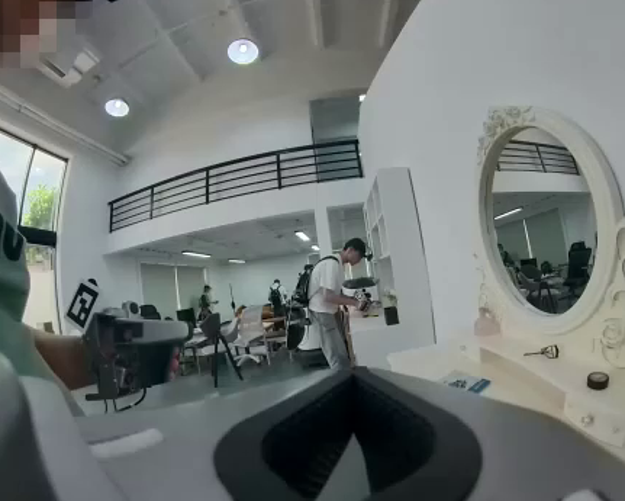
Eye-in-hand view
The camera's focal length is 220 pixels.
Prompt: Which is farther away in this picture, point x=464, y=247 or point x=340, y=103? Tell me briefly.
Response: Point x=340, y=103, by depth.

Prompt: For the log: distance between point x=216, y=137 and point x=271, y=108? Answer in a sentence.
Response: The distance is about 4.5 feet.

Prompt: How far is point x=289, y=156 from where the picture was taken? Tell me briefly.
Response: 13.7 feet or so.

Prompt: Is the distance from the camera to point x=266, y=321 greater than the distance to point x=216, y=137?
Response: No.

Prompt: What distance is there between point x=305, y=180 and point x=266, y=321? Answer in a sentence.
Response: I get 8.6 feet.

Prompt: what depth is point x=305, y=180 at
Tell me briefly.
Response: Estimated at 13.4 feet.

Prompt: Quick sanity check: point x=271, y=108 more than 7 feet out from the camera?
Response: Yes.

